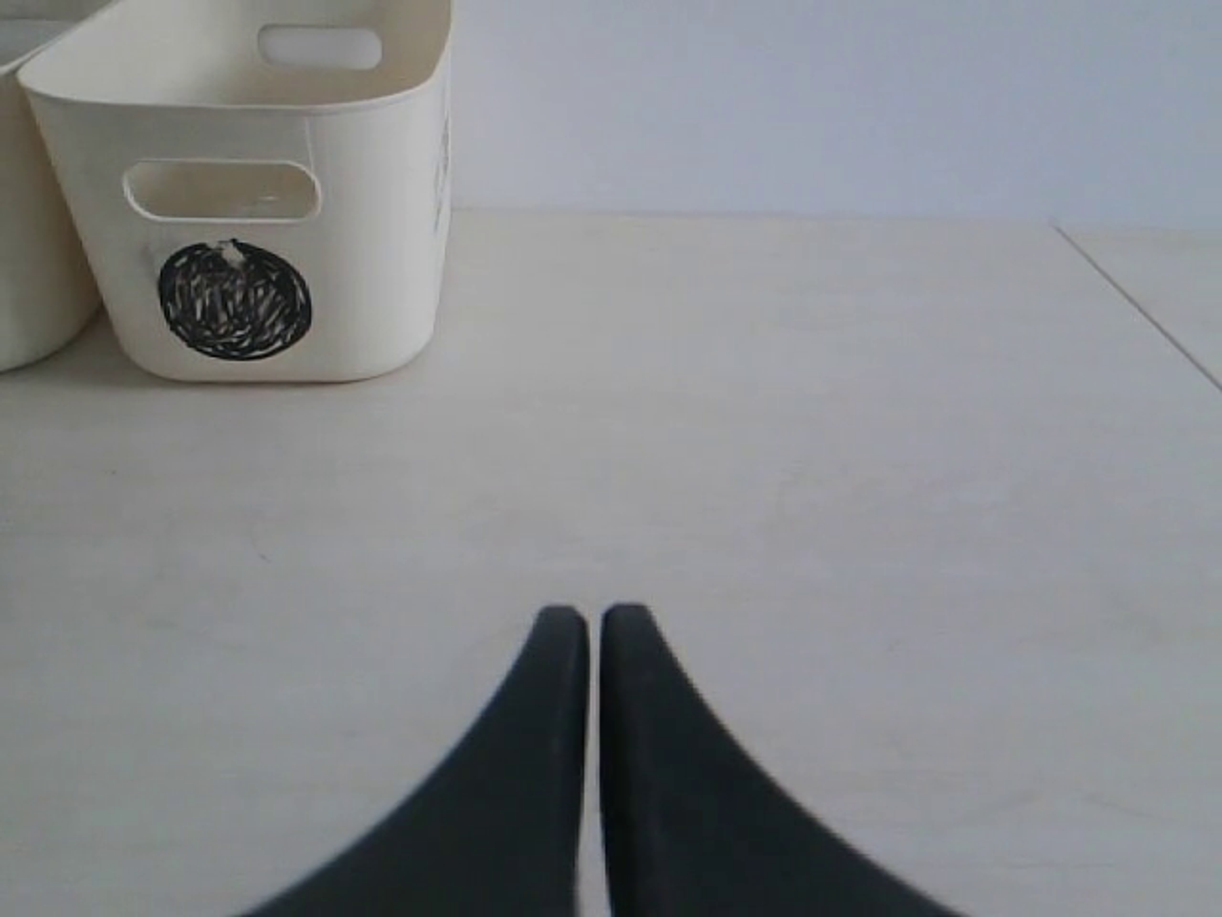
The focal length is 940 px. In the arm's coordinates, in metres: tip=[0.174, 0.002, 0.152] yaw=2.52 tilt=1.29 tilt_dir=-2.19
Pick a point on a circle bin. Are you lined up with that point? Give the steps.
Circle bin: pixel (249, 148)
Spot straight below the gripper: below the image
Error right in the image ≈ -0.146 m
Error up in the image ≈ 0.304 m
Image right, in the arm's axes = (cos(yaw), sin(yaw)) = (cos(2.52), sin(2.52)) = (-0.813, 0.582)
Image up, in the arm's axes = (-sin(yaw), cos(yaw)) = (-0.582, -0.813)
Move = error right * image right + error up * image up = -0.146 * (-0.813, 0.582) + 0.304 * (-0.582, -0.813) = (-0.058, -0.332) m
New position = tip + move = (0.174, 0.002) + (-0.058, -0.332) = (0.116, -0.330) m
Distance to move = sqrt((-0.058)^2 + (-0.332)^2) = 0.337 m
Lined up (within 0.02 m)? 0.337 >= 0.02, so no
